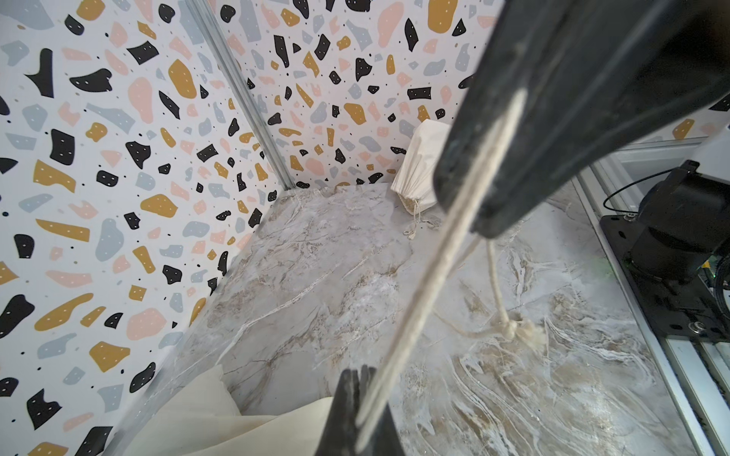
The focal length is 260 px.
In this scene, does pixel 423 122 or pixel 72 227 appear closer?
pixel 72 227

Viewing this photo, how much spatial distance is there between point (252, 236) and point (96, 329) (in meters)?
0.318

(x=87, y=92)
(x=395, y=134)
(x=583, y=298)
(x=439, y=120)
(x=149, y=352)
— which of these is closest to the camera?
(x=583, y=298)

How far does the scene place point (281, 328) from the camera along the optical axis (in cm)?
44.9

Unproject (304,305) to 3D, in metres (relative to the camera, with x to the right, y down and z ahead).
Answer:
(-0.102, 0.118, 0.469)

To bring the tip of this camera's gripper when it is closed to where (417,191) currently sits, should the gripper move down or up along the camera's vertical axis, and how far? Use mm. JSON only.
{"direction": "up", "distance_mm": 134}

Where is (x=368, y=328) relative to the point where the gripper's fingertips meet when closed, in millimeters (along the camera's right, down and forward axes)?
(12, 87, 316)

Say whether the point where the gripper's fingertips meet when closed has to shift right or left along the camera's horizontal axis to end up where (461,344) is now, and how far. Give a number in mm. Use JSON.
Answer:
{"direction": "right", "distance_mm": 142}

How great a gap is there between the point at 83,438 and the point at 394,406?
46.3 centimetres

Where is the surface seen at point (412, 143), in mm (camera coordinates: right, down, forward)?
(114, -193, 562)

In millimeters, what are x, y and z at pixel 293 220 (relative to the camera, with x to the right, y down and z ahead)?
(-171, -39, 652)

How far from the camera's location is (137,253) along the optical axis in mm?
447

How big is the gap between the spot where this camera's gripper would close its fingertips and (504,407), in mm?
303

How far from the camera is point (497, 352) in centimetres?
34.4

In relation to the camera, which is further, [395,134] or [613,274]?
[395,134]

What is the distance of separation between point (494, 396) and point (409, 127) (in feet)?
1.763

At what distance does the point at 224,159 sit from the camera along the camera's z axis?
24.18 inches

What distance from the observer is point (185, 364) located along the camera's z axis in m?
0.446

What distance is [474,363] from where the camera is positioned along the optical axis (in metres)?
0.342

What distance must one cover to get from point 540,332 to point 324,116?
2.001ft

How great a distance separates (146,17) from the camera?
18.22 inches

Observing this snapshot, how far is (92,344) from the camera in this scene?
0.390 metres

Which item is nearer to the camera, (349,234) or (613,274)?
(613,274)

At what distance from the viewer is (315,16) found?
52.1 centimetres

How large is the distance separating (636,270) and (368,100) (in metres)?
0.564

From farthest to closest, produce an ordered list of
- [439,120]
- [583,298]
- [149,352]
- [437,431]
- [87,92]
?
[439,120], [149,352], [87,92], [583,298], [437,431]

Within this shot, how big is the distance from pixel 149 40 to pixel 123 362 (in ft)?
1.752
